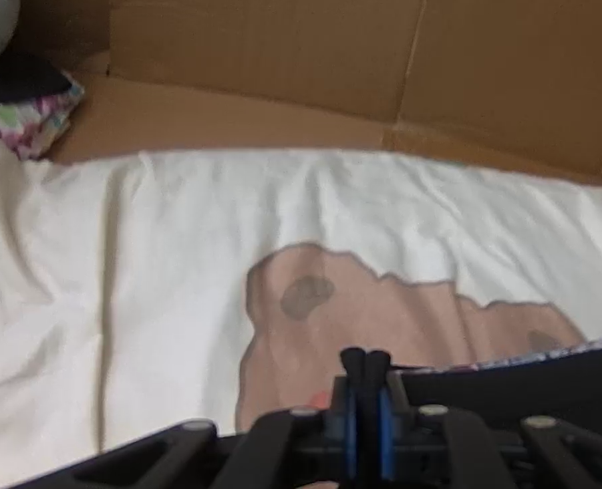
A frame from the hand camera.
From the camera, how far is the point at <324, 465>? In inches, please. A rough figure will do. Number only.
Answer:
4
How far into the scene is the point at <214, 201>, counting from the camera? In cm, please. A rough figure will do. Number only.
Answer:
30
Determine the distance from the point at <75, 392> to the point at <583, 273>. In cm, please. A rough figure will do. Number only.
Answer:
31
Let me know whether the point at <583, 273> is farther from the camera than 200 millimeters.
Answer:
yes
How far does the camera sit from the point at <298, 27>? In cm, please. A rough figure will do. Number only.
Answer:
39
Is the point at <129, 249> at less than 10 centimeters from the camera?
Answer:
no
